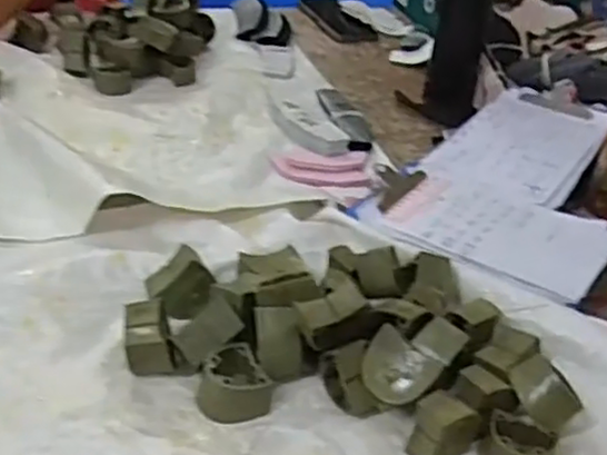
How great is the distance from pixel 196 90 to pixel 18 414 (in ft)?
1.732

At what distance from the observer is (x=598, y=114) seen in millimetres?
863

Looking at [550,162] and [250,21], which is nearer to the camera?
[550,162]

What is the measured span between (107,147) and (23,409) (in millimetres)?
344

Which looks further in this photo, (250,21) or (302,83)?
(250,21)

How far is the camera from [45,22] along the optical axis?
0.971 metres

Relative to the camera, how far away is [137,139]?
2.672 feet

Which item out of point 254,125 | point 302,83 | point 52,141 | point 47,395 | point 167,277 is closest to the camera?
point 47,395

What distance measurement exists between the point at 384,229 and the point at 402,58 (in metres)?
0.466

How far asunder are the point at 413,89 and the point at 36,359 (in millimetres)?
633

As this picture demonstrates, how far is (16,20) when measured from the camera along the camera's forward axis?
3.118 ft

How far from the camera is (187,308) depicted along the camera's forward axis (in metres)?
0.605

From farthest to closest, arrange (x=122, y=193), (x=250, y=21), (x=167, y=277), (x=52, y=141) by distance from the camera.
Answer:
1. (x=250, y=21)
2. (x=52, y=141)
3. (x=122, y=193)
4. (x=167, y=277)

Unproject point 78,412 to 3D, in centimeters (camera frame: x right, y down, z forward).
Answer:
(-14.9, 12.2, 51.1)

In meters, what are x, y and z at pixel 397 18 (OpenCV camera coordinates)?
(0.155, -0.344, 1.260)

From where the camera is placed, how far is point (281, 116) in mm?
877

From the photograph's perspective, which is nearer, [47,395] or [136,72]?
[47,395]

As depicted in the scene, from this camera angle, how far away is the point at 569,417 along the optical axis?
52.5 cm

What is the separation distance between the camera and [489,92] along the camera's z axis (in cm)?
96.0

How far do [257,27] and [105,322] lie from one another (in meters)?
0.646

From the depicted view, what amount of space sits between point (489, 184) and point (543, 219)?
0.085 meters

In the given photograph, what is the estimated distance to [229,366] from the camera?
53.9 cm

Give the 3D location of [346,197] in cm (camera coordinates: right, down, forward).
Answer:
(4.1, -2.9, 73.7)
